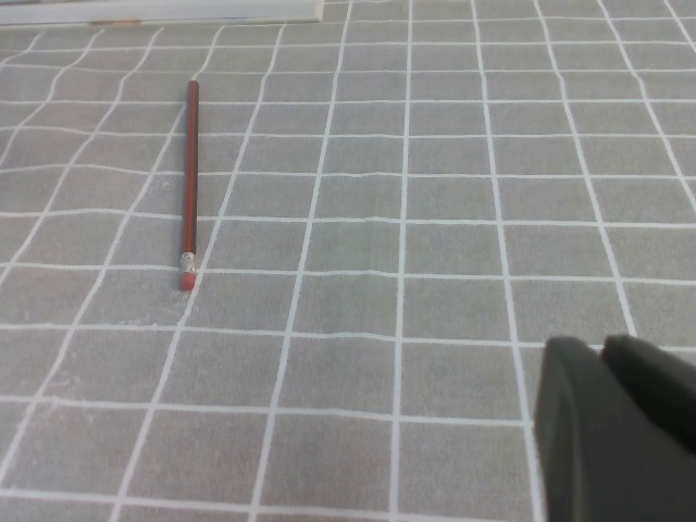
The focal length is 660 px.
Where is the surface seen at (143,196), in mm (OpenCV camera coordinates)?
(-107, -39, 361)

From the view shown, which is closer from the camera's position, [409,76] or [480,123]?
[480,123]

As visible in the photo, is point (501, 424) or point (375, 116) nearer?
point (501, 424)

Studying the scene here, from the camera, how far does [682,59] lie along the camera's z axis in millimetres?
436

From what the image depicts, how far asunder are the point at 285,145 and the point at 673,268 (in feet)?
0.711

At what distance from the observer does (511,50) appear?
457 mm

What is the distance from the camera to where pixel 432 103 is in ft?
1.358

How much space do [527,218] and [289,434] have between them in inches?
6.50

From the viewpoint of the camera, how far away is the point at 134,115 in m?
0.424

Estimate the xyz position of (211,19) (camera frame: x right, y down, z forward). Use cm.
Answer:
(-10.0, -19.4, 51.6)

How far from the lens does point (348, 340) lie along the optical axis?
0.279 meters

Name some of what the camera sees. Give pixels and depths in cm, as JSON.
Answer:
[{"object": "pencil", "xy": [190, 178], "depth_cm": 36.6}]

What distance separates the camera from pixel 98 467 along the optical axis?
0.243 m

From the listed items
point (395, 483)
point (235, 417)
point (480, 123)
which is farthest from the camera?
point (480, 123)

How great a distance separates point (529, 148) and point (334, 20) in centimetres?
21.4

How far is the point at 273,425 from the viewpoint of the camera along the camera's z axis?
0.251 metres

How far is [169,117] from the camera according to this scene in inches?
16.51

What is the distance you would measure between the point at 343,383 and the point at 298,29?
0.330 meters
